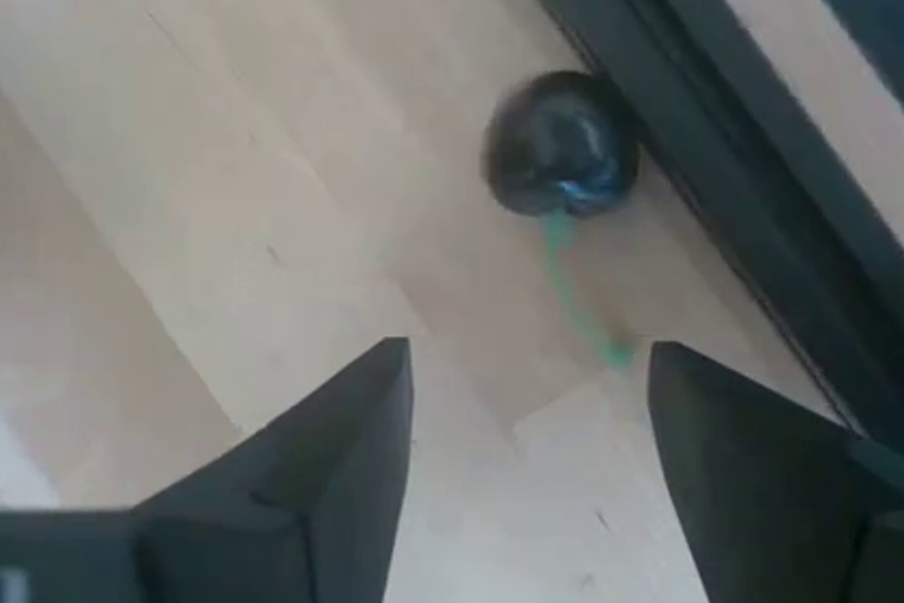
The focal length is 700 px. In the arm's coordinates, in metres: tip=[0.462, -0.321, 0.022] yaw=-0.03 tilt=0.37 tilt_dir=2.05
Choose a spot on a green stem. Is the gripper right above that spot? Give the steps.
Green stem: at (567, 290)
Where the gripper would land: (534, 375)
Offset right in the image ~ 0.007 m
Offset up in the image ~ 0.015 m
Image right, in the arm's axes = (cos(yaw), sin(yaw)) = (cos(-0.03), sin(-0.03)) = (1.000, -0.030)
Image up, in the arm's axes = (-sin(yaw), cos(yaw)) = (0.030, 1.000)
Move = offset right * image right + offset up * image up = 0.007 * (1.000, -0.030) + 0.015 * (0.030, 1.000) = (0.007, 0.015) m
Target = tip + move = (0.462, -0.321) + (0.007, 0.015) = (0.469, -0.306) m
Distance to move = sqrt(0.007**2 + 0.015**2) = 0.017 m
Lined up (within 0.02 m)? 0.017 < 0.02, so yes
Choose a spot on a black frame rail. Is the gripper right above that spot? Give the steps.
Black frame rail: at (744, 170)
Where the gripper would land: (534, 375)
Offset right in the image ~ 0.032 m
Offset up in the image ~ 0.035 m
Image right, in the arm's axes = (cos(yaw), sin(yaw)) = (cos(-0.03), sin(-0.03)) = (1.000, -0.030)
Image up, in the arm's axes = (-sin(yaw), cos(yaw)) = (0.030, 1.000)
Move = offset right * image right + offset up * image up = 0.032 * (1.000, -0.030) + 0.035 * (0.030, 1.000) = (0.033, 0.034) m
Target = tip + move = (0.462, -0.321) + (0.033, 0.034) = (0.495, -0.287) m
Distance to move = sqrt(0.033**2 + 0.034**2) = 0.047 m
Lined up (within 0.02 m)? 0.047 >= 0.02, so no
